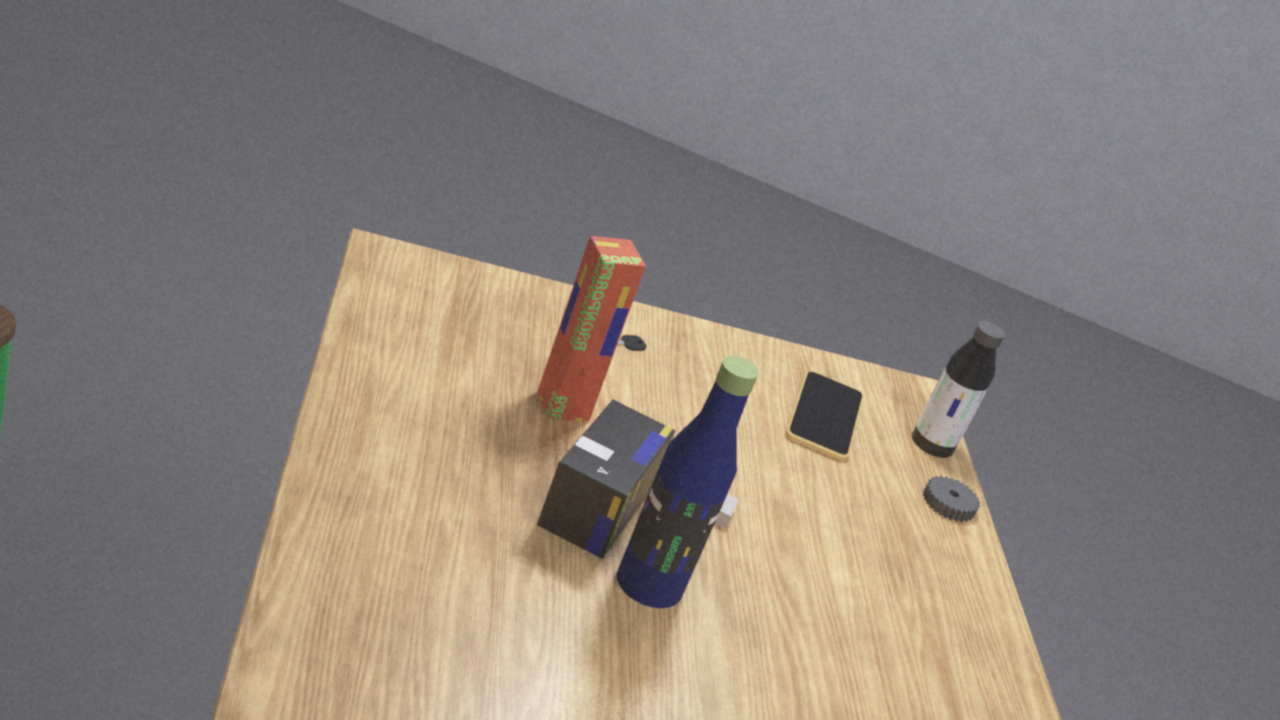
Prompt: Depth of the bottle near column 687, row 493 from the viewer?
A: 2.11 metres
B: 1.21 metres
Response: B

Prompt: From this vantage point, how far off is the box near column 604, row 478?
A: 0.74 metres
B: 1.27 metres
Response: B

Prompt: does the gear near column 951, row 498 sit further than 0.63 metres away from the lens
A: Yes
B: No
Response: A

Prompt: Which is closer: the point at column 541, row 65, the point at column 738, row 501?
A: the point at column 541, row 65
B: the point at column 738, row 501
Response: B

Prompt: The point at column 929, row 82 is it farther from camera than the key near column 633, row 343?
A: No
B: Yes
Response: B

